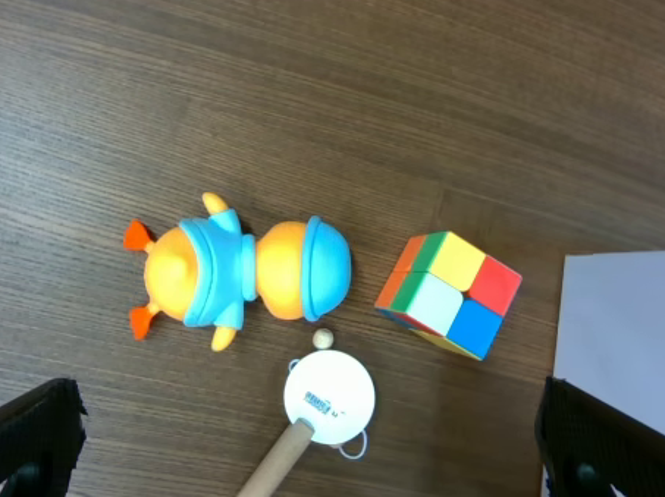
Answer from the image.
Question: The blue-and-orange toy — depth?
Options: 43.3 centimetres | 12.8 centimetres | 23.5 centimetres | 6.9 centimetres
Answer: 23.5 centimetres

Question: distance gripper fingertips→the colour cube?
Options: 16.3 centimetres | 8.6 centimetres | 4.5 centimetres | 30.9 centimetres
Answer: 16.3 centimetres

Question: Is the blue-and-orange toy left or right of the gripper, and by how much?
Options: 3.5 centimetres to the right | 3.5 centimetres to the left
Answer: 3.5 centimetres to the left

